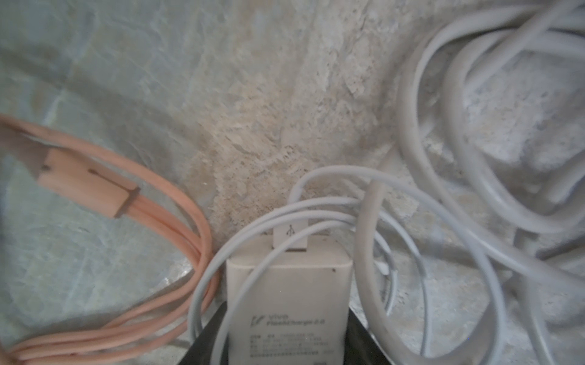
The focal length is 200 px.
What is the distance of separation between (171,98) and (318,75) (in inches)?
2.29

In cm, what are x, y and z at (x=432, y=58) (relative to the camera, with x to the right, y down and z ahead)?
(6.1, -5.2, 8.3)

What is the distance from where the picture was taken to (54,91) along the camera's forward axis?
7.5cm

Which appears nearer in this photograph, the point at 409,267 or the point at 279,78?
the point at 279,78

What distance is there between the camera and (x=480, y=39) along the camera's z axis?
79mm

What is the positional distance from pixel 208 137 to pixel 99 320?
94mm

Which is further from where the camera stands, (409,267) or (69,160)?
(409,267)

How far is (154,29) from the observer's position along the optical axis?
74mm

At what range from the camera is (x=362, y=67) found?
0.08 m

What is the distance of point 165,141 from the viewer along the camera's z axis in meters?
0.08

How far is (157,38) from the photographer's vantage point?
0.245 feet

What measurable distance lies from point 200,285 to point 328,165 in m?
0.07

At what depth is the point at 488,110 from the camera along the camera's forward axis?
8.9 cm

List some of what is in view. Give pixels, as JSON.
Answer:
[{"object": "white charger", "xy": [288, 300]}, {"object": "orange cable", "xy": [177, 221]}]

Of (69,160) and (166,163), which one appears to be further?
(166,163)

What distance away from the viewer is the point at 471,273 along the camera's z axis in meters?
0.10

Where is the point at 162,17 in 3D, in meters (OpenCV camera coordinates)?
(-0.043, -0.060, 0.074)
